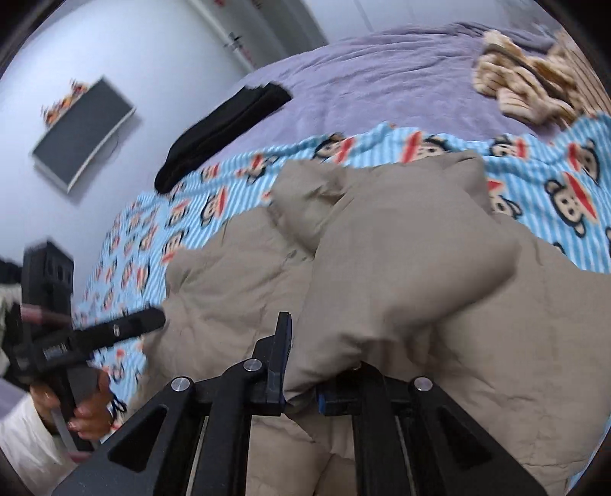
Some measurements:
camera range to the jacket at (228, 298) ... 0.225 m
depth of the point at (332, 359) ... 0.066 m
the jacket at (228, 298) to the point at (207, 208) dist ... 0.258 m
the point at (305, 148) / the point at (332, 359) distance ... 0.364 m
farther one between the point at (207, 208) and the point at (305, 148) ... The point at (207, 208)
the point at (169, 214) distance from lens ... 0.485 m
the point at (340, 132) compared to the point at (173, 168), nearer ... The point at (340, 132)
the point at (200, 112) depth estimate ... 1.545 m
